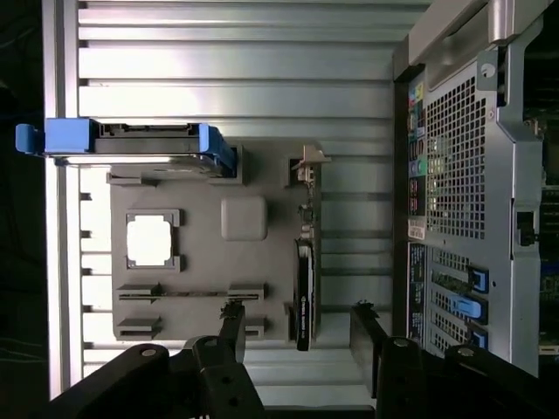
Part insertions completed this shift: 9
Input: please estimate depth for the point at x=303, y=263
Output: 28.6 cm
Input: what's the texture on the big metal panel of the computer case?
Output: It has a grid of small holes punched through it.
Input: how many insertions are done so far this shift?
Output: 9 insertions
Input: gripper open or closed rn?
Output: open
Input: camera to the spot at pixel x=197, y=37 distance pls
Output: 35.7 cm
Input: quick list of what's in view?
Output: grey board with slots, drive with blue ends, computer case, gripper
